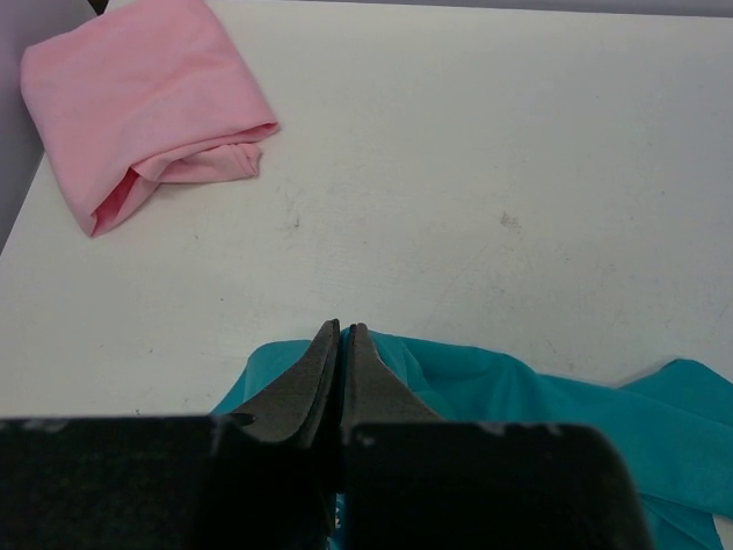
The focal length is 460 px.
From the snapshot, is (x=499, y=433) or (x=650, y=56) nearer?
(x=499, y=433)

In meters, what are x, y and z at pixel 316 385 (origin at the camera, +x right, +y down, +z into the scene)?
(-0.010, 0.022, 0.091)

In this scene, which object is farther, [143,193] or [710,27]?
[710,27]

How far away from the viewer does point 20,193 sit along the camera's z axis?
48.9 centimetres

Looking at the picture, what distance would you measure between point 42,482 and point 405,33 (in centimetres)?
54.1

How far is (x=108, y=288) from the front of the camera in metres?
0.416

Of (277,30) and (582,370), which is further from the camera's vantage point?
(277,30)

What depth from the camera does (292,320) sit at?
1.286 feet

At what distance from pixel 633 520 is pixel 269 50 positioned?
0.550m

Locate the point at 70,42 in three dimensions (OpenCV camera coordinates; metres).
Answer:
(-0.310, -0.243, 0.473)

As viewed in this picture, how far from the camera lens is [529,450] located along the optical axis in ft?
0.102

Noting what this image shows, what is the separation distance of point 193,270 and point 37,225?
0.573 feet

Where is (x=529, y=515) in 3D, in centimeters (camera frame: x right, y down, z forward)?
(1.0, 1.5, 2.9)

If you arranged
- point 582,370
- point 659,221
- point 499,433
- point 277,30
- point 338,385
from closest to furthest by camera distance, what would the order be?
1. point 499,433
2. point 338,385
3. point 582,370
4. point 659,221
5. point 277,30

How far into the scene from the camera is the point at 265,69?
48.8 cm

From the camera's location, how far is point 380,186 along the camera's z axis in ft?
1.411

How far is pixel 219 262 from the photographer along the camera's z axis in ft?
1.365

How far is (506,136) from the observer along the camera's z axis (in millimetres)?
439

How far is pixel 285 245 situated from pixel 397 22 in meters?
0.282

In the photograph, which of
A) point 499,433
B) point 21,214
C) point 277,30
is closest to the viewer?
point 499,433

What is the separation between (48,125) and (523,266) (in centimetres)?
47.4

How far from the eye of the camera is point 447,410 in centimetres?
34.5

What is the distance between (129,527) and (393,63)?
0.511 m
